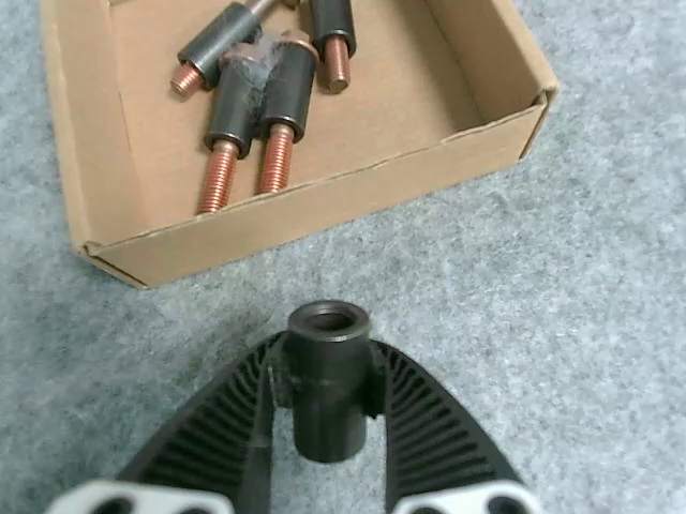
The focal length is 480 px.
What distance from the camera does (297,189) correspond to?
0.146 metres

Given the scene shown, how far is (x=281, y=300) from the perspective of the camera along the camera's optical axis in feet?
0.554

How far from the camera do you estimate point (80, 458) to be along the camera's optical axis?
155 mm

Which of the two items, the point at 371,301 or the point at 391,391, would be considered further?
the point at 371,301

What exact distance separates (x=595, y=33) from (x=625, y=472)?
0.547 ft

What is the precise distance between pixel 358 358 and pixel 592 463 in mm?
83

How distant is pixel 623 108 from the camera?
185 mm

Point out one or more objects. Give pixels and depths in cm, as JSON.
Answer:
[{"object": "black sleeve", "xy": [327, 379], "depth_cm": 11.3}, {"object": "cardboard box", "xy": [312, 209], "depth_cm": 16.0}]

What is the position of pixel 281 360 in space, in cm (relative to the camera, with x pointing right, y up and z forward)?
(-1.8, -2.5, 11.6)

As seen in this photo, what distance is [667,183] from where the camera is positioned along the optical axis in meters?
0.172

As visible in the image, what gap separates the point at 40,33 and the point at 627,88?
10.31 inches

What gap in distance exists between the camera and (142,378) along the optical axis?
0.535 feet

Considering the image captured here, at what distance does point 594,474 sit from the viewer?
14.1cm

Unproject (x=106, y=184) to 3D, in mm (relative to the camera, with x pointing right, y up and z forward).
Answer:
(-84, 24, 163)

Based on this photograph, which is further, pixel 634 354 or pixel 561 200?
pixel 561 200

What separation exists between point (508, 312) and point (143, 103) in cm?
17.0

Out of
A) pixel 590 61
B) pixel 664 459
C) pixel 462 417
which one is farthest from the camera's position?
pixel 590 61

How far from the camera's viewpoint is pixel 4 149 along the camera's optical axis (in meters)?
0.205
